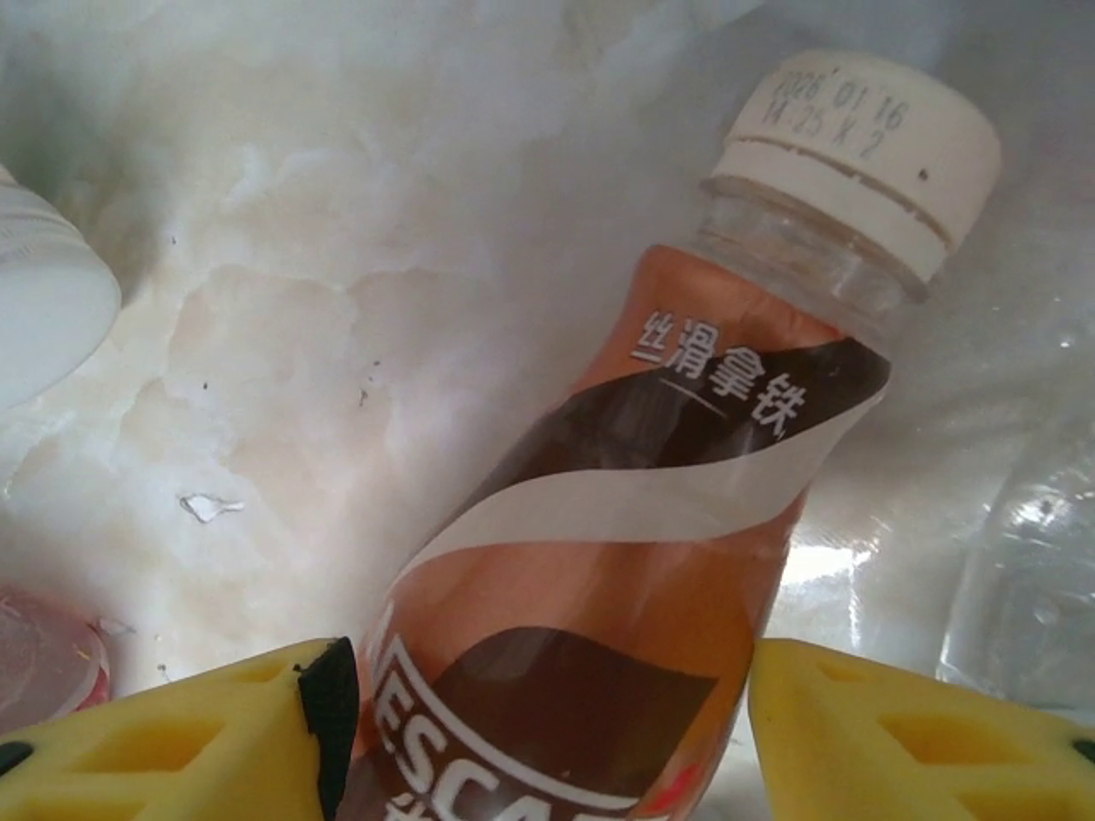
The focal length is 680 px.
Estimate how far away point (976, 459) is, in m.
0.11
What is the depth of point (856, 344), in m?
0.08
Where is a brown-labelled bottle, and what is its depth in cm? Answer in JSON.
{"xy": [556, 657], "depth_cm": 7.9}
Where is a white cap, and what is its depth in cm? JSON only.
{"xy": [852, 135], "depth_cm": 7.5}
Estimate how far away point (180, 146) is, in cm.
12.8
